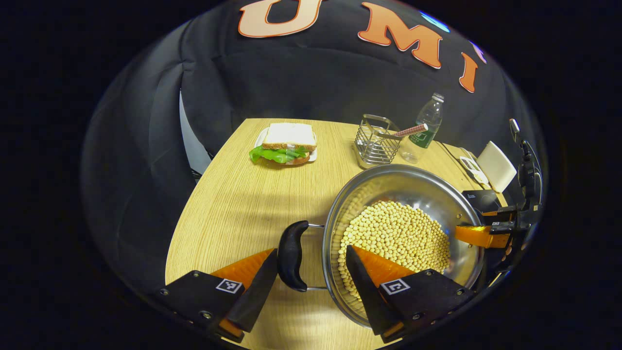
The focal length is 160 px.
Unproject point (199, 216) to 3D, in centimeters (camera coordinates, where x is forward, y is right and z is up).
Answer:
(18.5, -16.7, -6.6)

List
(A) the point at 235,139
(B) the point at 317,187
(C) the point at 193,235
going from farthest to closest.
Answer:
1. (A) the point at 235,139
2. (B) the point at 317,187
3. (C) the point at 193,235

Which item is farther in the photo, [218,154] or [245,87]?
[245,87]

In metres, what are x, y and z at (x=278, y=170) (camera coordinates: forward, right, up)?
(0.280, -0.059, 0.016)

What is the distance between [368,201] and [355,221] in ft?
0.13

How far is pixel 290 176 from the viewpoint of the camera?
0.891ft

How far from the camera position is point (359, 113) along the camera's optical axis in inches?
19.75

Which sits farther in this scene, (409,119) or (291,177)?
(409,119)

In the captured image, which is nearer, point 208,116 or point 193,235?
point 193,235

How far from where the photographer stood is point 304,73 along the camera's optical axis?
0.40 metres

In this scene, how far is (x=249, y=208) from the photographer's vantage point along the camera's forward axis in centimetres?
21.3

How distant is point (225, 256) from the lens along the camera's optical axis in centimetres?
15.2

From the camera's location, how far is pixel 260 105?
1.624ft

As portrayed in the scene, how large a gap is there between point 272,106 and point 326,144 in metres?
0.30

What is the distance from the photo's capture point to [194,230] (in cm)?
16.6

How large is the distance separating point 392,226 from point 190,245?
0.968 ft

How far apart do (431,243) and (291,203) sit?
24.4 cm

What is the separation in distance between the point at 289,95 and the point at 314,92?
0.09 metres

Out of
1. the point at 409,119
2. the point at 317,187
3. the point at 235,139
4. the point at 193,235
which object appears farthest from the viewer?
the point at 409,119

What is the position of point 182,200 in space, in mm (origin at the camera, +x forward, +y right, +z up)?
(421, -470, -94)

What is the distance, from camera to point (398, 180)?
0.21 metres

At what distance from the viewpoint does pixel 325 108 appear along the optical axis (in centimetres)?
49.9

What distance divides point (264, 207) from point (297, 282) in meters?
0.14
